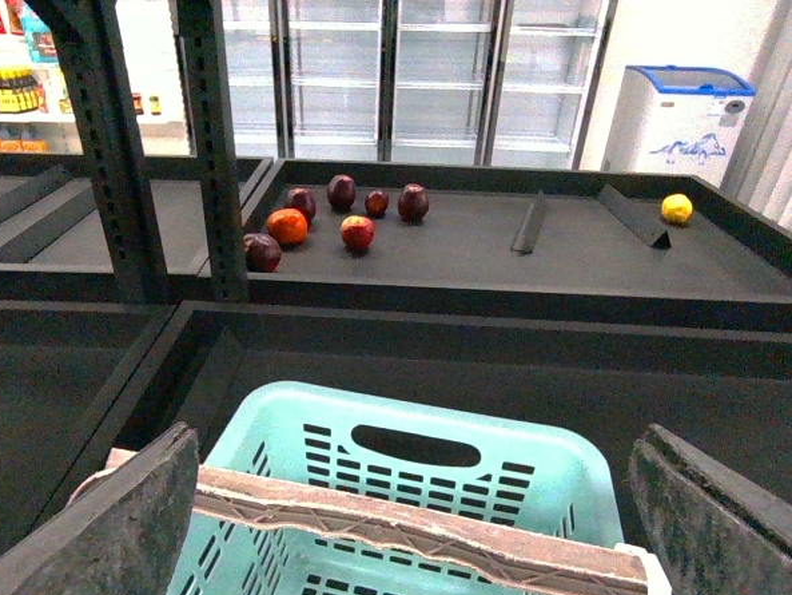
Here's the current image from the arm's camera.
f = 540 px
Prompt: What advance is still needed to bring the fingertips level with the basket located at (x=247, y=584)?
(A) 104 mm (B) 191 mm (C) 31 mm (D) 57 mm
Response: (B)

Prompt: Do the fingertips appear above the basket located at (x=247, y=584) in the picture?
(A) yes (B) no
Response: (A)

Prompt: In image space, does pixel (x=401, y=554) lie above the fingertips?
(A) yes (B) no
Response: (B)

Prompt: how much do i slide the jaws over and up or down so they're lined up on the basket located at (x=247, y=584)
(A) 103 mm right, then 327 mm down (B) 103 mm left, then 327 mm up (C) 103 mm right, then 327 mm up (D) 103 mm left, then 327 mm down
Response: (D)

